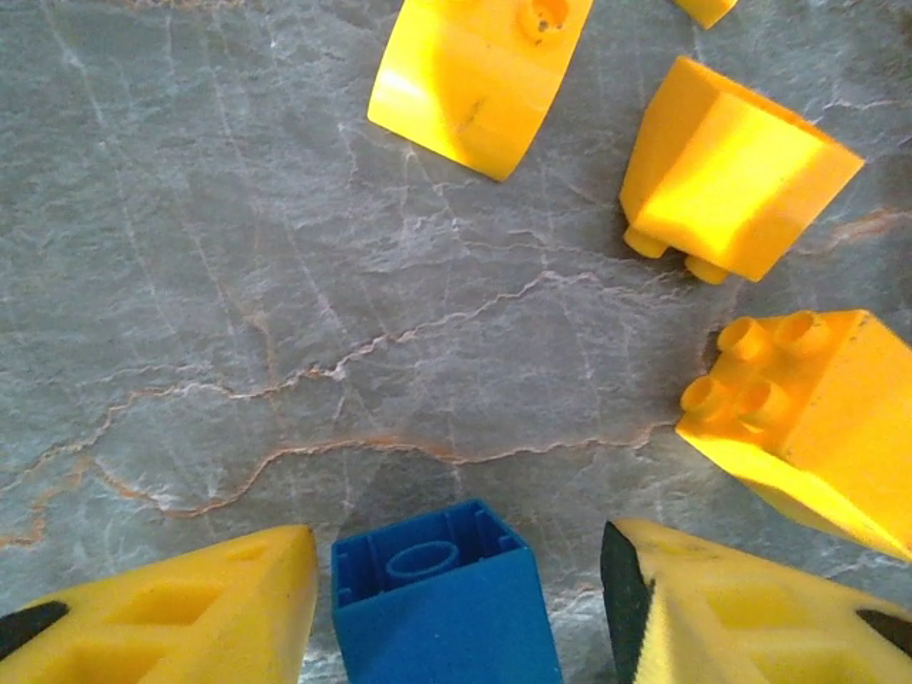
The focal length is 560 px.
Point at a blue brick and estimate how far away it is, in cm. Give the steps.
Location: (435, 606)
Edge pixels: (337, 633), (542, 586)
Apparent size = √((542 - 337)² + (633 - 586)²) = 210 px
True size ≈ 3.3 cm
Distance from the camera = focal length × true size / apparent size = 560 × 3.3 / 210 = 8.8 cm
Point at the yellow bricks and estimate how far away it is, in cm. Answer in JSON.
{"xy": [741, 164], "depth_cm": 10.2}
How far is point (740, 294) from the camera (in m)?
0.13
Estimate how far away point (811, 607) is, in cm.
6.3
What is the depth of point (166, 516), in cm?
10.5
